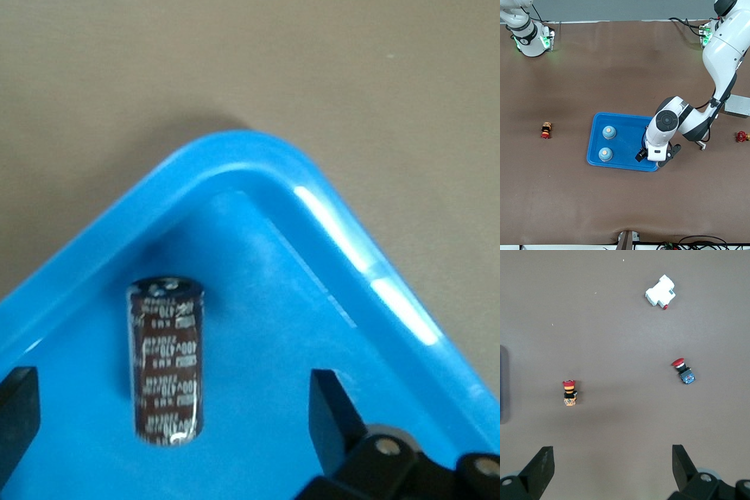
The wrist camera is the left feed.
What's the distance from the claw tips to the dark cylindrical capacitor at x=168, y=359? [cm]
1.2

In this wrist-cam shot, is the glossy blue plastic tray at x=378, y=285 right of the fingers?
yes

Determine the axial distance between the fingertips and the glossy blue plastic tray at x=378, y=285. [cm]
0.9

